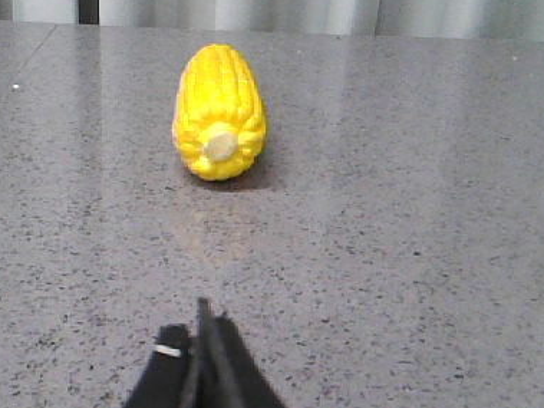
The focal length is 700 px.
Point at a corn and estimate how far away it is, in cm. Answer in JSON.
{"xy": [220, 114], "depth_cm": 35.3}
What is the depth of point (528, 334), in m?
0.267
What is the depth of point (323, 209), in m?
0.354
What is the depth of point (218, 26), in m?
0.681
